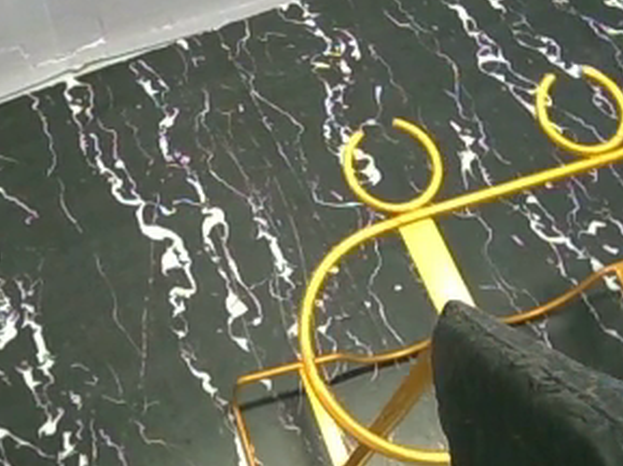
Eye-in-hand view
The z-distance from the camera to the spot at pixel (464, 173) is 69.8 centimetres.
In camera coordinates, the spot at pixel (393, 249) has a depth of 66.2 centimetres.
The segment joining the spot at pixel (61, 203) and the spot at pixel (464, 173) has a length of 32.3 centimetres.
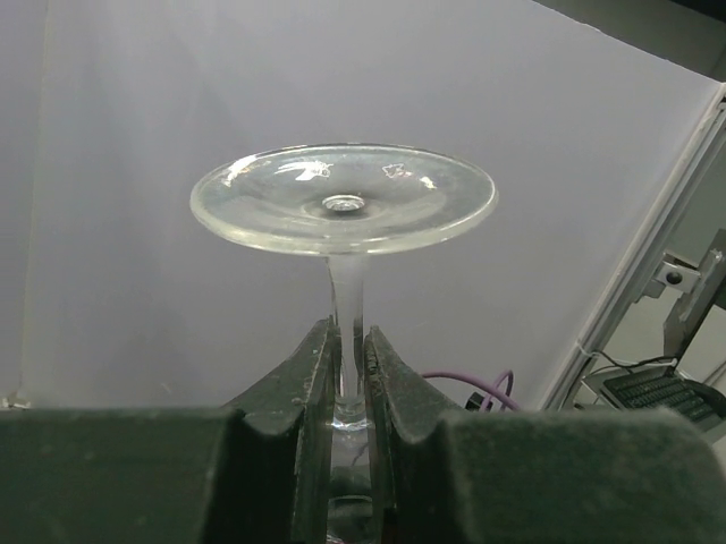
The z-distance from the camera to the spot at pixel (313, 101) is 67.1 centimetres.
In camera coordinates, the spot at pixel (245, 404) has a depth of 8.2 centimetres.
The segment joining the spot at pixel (447, 374) and the spot at pixel (245, 404) has a length of 82.2 centimetres.
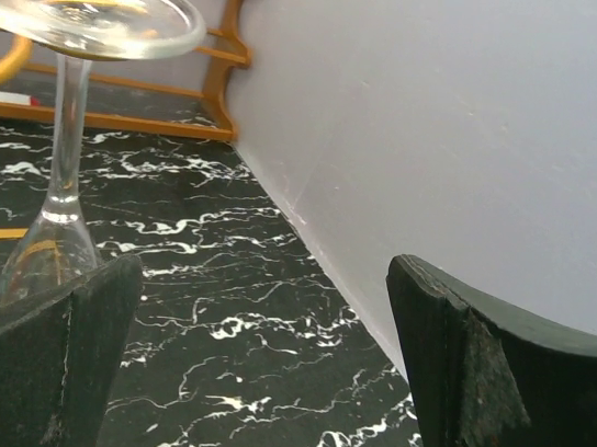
The z-distance from the camera to the spot at pixel (231, 282) is 53.5 centimetres.
In camera coordinates, the spot at pixel (171, 433) has a depth of 37.1 centimetres.
The segment joining the spot at pixel (439, 306) and the spot at pixel (164, 350) has a length of 38.0 centimetres.
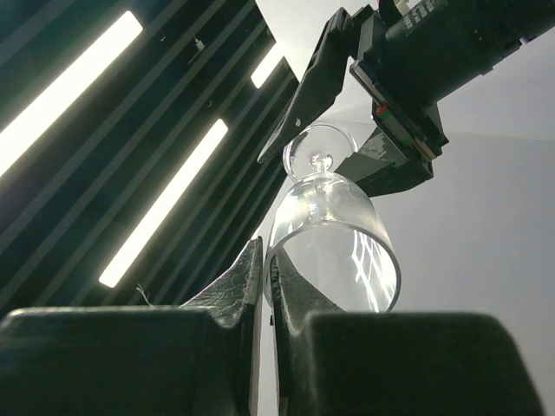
The z-distance from the camera to the spot at pixel (531, 209) is 62.7 centimetres.
In camera coordinates, the spot at pixel (75, 300) has a depth of 183.4 centimetres.
The segment joining the spot at pixel (75, 300) and the spot at pixel (177, 292) has a length of 69.9 centimetres.
